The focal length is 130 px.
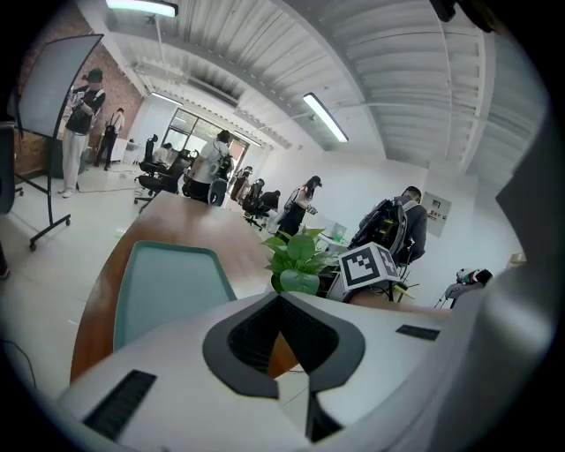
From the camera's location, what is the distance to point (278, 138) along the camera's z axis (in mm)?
4544

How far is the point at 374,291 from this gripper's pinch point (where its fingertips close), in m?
0.163

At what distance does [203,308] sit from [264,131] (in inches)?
208.21

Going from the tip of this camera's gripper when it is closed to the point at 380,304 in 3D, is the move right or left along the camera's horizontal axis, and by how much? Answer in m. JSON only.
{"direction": "right", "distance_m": 0.139}

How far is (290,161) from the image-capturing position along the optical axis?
4.618 metres

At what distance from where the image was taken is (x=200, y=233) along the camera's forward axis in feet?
1.661

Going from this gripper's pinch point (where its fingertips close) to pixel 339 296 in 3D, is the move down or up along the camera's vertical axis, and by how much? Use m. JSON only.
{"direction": "down", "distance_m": 0.063}

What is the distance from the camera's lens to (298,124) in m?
2.845

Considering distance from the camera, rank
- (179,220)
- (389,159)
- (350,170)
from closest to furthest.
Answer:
(179,220) < (389,159) < (350,170)

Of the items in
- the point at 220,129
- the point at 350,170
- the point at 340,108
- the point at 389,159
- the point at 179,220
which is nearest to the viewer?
the point at 179,220

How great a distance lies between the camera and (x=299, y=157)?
4.386 m

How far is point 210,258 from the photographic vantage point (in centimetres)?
39.1

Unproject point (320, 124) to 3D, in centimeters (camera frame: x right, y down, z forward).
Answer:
(96.8, -241.6, 273.0)

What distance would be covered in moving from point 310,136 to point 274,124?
1.270 meters

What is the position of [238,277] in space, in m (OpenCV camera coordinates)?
(-0.127, 0.167, 0.382)

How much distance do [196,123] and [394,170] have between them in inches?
243.35

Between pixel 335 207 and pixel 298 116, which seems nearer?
pixel 298 116

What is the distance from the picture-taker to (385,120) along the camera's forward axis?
158.1 centimetres

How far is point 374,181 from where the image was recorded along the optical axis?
2520 mm

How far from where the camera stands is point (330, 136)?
9.950ft

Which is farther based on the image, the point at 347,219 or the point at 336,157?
the point at 336,157

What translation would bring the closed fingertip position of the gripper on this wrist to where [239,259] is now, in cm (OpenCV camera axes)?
(-15.8, 8.3, 36.3)

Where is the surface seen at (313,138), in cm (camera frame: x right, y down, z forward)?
(92.0, -232.9, 322.3)

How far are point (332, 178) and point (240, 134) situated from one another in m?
3.996

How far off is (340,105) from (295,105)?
3.540 feet

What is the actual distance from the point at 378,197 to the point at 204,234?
10.203 feet
